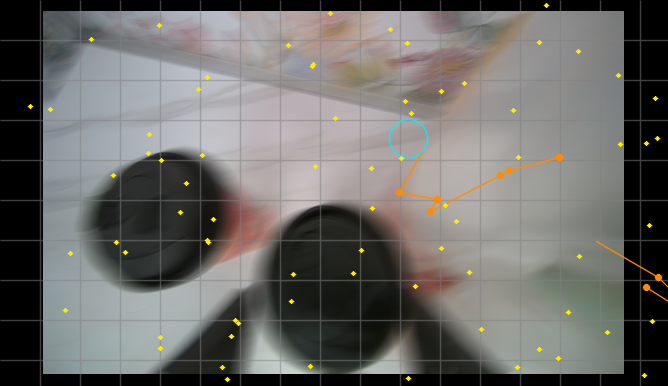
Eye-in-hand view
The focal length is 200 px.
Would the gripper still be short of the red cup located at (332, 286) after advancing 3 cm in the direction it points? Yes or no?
No
